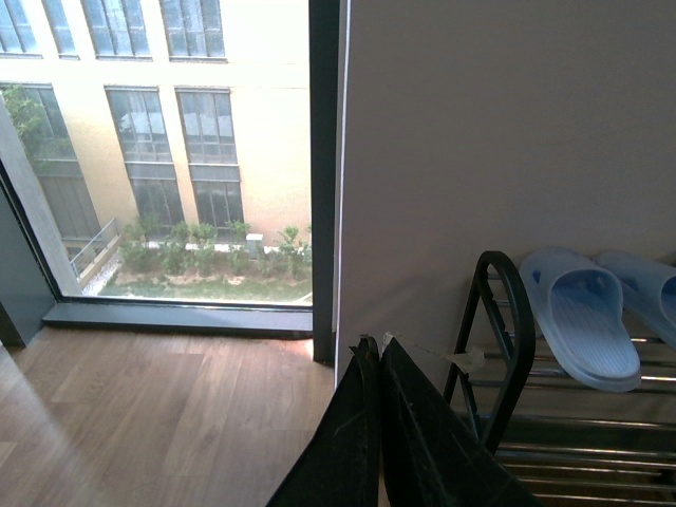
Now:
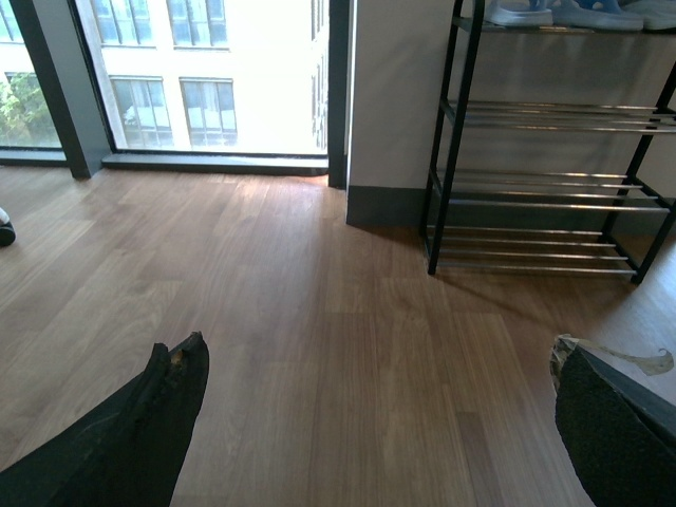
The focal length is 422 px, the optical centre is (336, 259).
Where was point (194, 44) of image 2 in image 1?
[190, 55]
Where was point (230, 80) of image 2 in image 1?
[226, 91]
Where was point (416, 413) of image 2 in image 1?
hidden
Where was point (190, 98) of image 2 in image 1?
[186, 109]
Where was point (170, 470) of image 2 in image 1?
on the gripper
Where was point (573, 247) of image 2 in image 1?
hidden
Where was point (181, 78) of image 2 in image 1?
[176, 89]
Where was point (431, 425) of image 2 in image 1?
hidden
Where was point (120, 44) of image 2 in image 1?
[116, 55]
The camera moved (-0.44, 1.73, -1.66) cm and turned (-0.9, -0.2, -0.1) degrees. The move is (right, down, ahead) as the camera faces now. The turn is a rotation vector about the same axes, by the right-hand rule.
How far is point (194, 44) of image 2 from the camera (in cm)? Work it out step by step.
Match in image 1: (190, 55)
Lens distortion: small
Corrected for the turn = (190, 55) rotated by (0.9, 0.2, 0.1) degrees = (191, 47)
Shift in x = 191 - 194 = -3 px, too small to triangulate
Depth by eye ≈ 136.0 cm
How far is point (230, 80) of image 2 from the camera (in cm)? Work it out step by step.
Match in image 1: (226, 91)
Lens distortion: small
Corrected for the turn = (226, 91) rotated by (0.9, 0.2, 0.1) degrees = (227, 83)
Shift in x = 227 - 230 = -3 px, too small to triangulate
Depth by eye ≈ 140.8 cm
